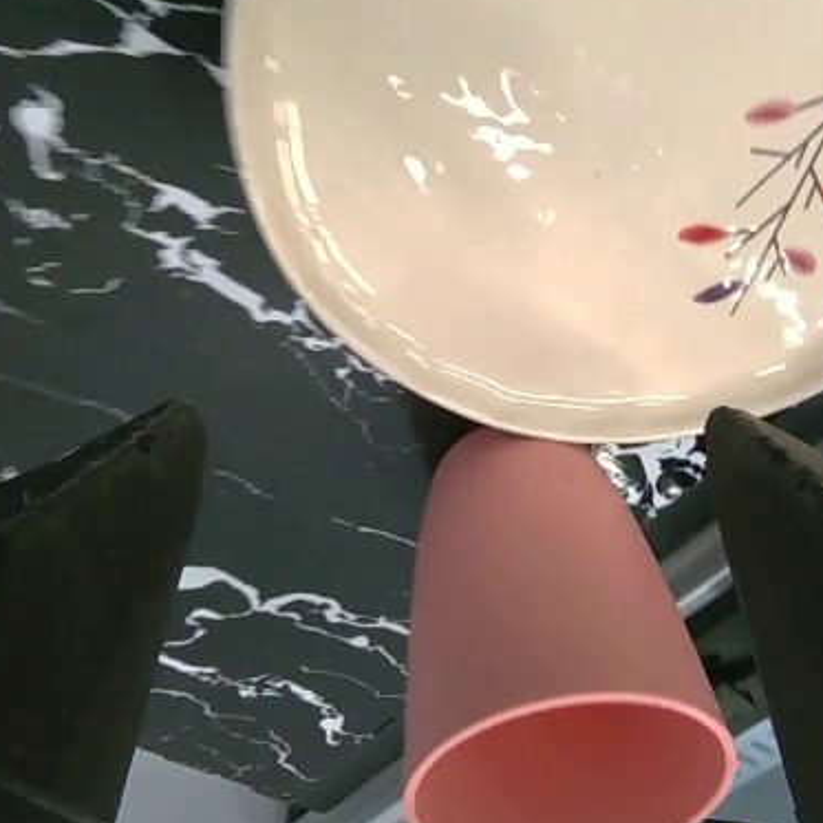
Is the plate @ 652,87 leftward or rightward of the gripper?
Right
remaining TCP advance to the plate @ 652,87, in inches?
3.9 inches
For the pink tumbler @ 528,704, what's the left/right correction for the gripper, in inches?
0.6 inches right
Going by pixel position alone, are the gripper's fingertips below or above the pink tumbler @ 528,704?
Above
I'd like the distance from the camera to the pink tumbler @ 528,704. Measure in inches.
7.0 inches
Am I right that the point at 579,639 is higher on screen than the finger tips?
No
